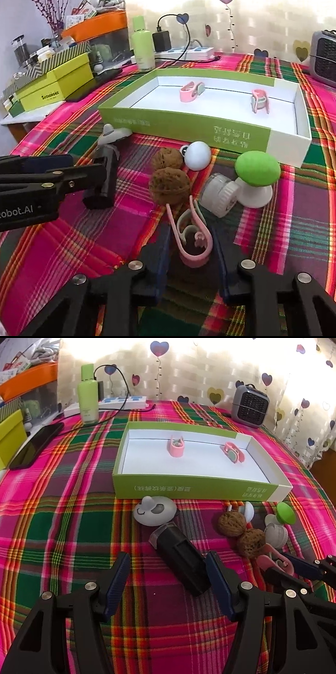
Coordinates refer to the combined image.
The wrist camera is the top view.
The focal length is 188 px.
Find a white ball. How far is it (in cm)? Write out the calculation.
Position in the image: (198, 156)
Opposite edges: (191, 142), (203, 169)
Span in the image = sqrt((203 - 191)^2 + (169 - 142)^2) = 30 px
True span: about 2.4 cm
Depth = focal length * true span / span in the image = 188 * 2.4 / 30 = 15.0 cm
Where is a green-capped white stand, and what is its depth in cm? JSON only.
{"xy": [256, 168], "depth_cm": 12.4}
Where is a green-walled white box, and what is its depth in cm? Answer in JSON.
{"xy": [160, 120], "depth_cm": 18.4}
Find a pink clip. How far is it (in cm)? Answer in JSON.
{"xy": [191, 239], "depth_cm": 12.0}
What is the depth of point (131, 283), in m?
0.066
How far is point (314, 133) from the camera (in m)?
0.187
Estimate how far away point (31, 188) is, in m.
0.069
